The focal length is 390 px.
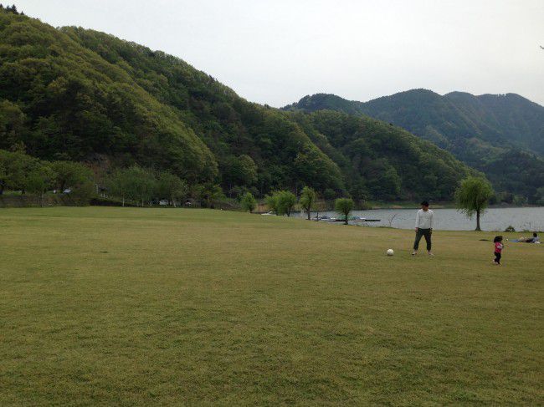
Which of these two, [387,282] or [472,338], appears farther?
[387,282]

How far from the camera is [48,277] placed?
31.8ft

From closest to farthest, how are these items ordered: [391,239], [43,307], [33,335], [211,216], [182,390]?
[182,390]
[33,335]
[43,307]
[391,239]
[211,216]

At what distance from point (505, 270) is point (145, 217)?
34976 mm

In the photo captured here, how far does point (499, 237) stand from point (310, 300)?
28.4 feet

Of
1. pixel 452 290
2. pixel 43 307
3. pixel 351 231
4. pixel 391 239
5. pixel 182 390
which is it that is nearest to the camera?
pixel 182 390

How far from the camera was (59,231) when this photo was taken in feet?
71.1

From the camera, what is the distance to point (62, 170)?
67.3 metres

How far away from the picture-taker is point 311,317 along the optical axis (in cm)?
698

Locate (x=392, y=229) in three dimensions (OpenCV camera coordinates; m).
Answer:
(13.63, 2.94, 44.09)

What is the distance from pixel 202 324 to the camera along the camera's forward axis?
646cm

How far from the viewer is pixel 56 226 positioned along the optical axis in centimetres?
2548

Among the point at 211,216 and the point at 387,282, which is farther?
the point at 211,216

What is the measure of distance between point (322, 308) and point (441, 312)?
7.41 feet

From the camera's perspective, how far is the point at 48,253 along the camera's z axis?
1351 cm

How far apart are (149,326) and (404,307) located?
16.0ft

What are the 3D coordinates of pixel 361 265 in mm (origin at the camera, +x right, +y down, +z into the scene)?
(2975, 2048, 12844)

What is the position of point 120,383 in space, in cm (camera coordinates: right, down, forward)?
(-178, 212, 457)

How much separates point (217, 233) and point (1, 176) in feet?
138

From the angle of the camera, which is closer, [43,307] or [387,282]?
[43,307]

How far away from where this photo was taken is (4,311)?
696 cm

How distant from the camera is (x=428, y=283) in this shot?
1011cm

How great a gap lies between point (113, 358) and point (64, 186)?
244 feet
